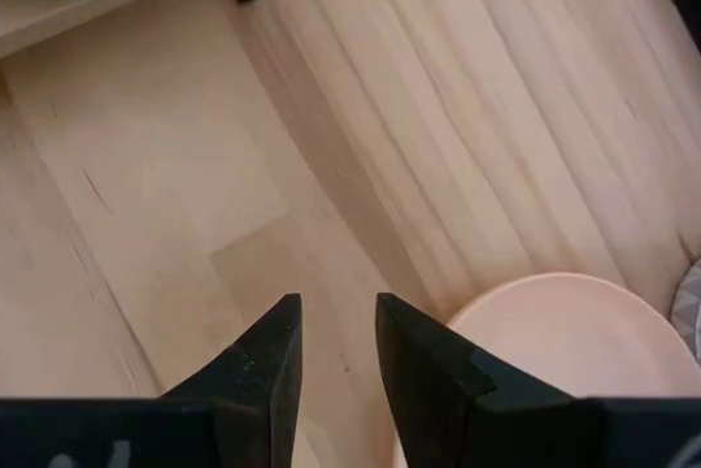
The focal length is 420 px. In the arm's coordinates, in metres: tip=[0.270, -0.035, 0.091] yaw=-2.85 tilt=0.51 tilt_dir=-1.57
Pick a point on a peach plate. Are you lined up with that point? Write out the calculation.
Peach plate: at (566, 351)
Going straight down, the gripper lands at: (291, 300)
Error right in the image: about 0.145 m
Error up in the image: about -0.027 m
Image right, in the arm's axes = (cos(yaw), sin(yaw)) = (cos(-2.85), sin(-2.85)) = (-0.958, -0.287)
Image up, in the arm's axes = (-sin(yaw), cos(yaw)) = (0.287, -0.958)
Move = error right * image right + error up * image up = 0.145 * (-0.958, -0.287) + (-0.027) * (0.287, -0.958) = (-0.147, -0.016) m
New position = tip + move = (0.270, -0.035) + (-0.147, -0.016) = (0.123, -0.051) m
Length of the move = sqrt((-0.147)^2 + (-0.016)^2) = 0.148 m
Lined up (within 0.02 m)? 0.148 >= 0.02, so no
